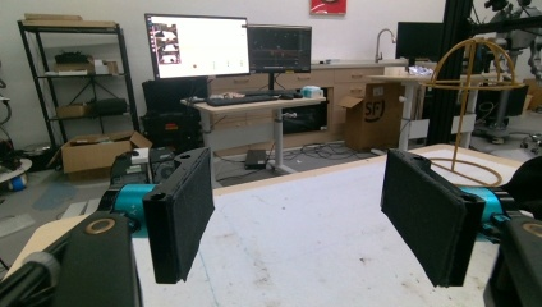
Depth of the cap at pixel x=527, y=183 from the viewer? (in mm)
Roughly 340 mm from the viewpoint.

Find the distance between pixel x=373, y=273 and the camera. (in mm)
Around 295 mm.

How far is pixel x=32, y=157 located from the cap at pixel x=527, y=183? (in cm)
It comes to 325.6 cm.

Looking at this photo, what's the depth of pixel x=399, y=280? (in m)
0.284 m.

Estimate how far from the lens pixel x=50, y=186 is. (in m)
The camera is 2.156 m from pixel x=50, y=186.

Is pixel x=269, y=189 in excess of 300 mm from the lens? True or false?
true

